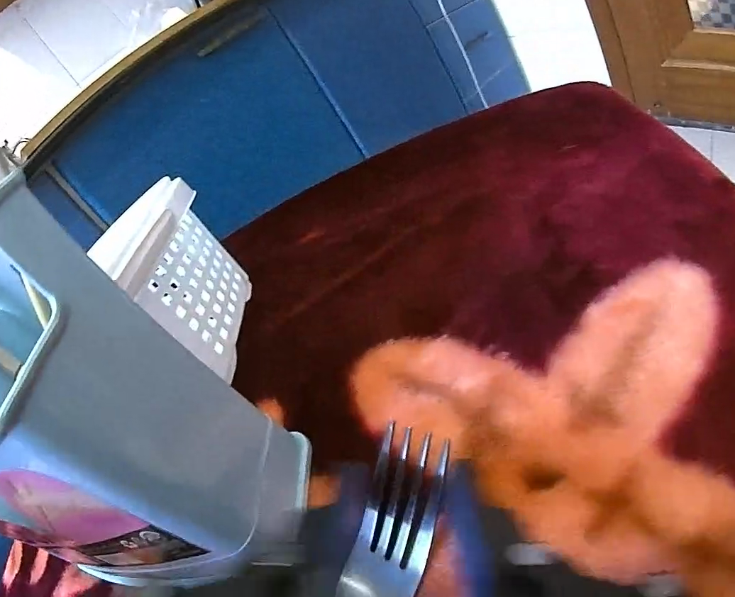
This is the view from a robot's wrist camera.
> How far away from the viewer does pixel (548, 15) sit? Report lengths in cm.
103.8 cm
> Pixel (269, 78) vs pixel (557, 445): is the first one farther from the camera?
Yep
> Tell me the distance from the viewpoint to pixel (430, 51). Report lengths in cm.
95.8 cm
> For this image, determine the depth of pixel (334, 64). Report lengths in cm.
79.2 cm
